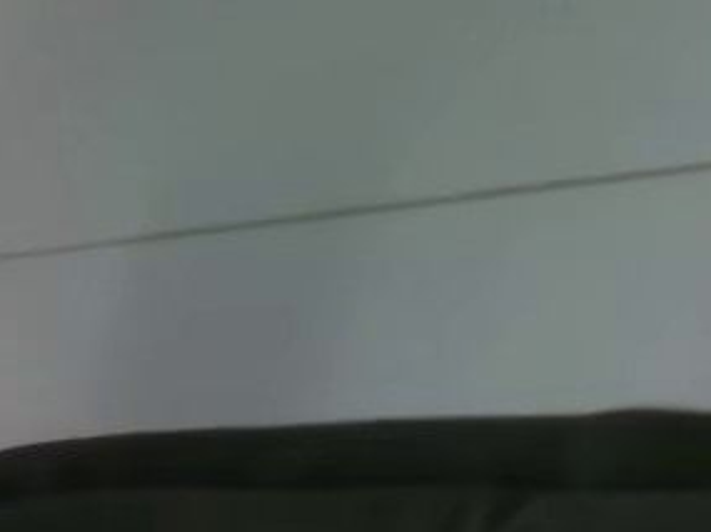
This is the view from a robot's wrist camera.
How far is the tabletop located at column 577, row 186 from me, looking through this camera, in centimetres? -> Around 45.6 cm
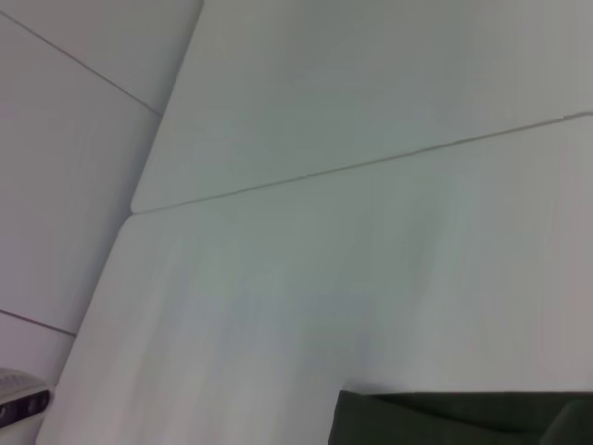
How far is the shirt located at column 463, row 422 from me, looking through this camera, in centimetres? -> Around 34.9 cm
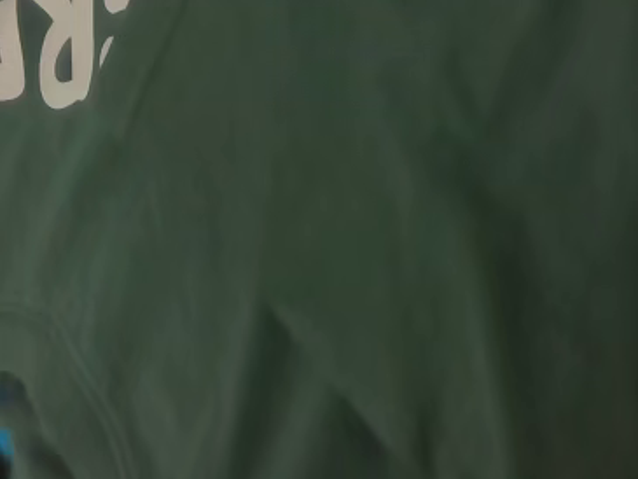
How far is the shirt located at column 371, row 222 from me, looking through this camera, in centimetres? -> Around 23.4 cm
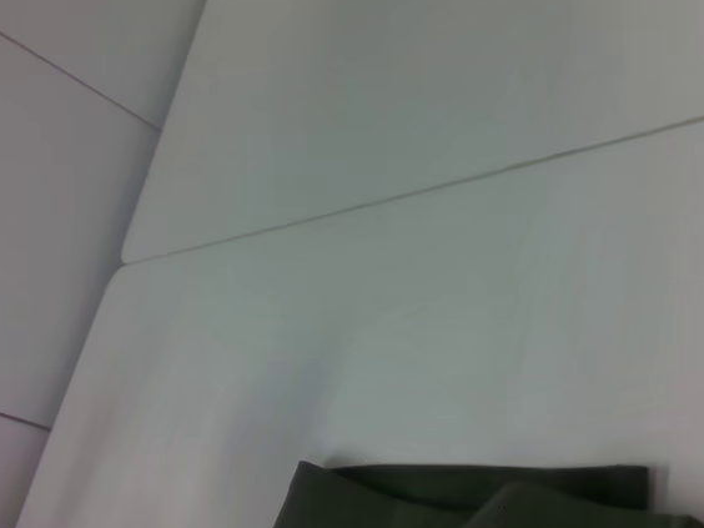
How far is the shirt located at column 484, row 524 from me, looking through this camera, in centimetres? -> Around 37.1 cm
